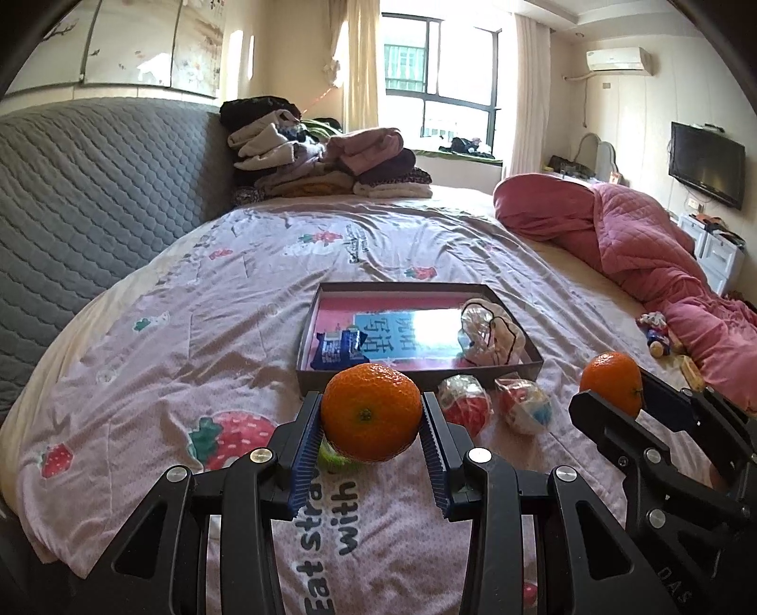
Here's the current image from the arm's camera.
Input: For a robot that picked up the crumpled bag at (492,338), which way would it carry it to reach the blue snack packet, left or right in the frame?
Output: left
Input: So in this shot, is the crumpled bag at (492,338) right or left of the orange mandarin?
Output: right
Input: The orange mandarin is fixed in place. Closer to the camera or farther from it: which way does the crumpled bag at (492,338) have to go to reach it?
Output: closer
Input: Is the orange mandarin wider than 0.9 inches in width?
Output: yes
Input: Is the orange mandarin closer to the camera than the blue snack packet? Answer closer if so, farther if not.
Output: closer
